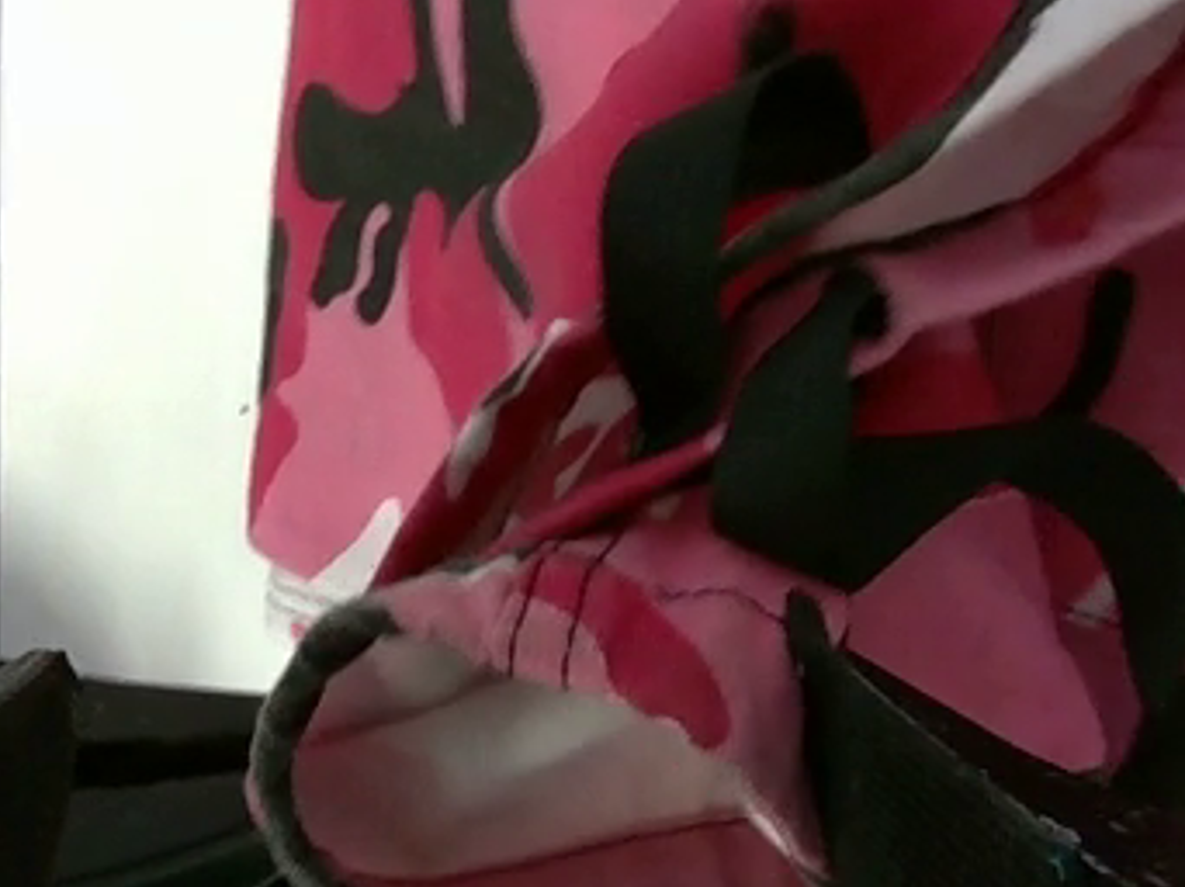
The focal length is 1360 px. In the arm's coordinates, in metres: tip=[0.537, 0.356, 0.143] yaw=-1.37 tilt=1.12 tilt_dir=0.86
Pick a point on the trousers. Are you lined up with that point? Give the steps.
Trousers: pixel (493, 109)
Where the gripper would land, going straight down: (1015, 575)
Gap right in the picture ≈ -0.093 m
Gap up in the picture ≈ 0.087 m
Picture right, in the arm's axes = (cos(yaw), sin(yaw)) = (cos(-1.37), sin(-1.37)) = (0.199, -0.980)
Picture up, in the arm's axes = (-sin(yaw), cos(yaw)) = (0.980, 0.199)
Move = gap right · picture right + gap up · picture up = -0.093 · (0.199, -0.980) + 0.087 · (0.980, 0.199) = (0.067, 0.108) m
New position = tip + move = (0.537, 0.356) + (0.067, 0.108) = (0.604, 0.464) m
Length of the move = √(0.067² + 0.108²) = 0.127 m
Lined up (within 0.02 m)? 0.127 ≥ 0.02, so no
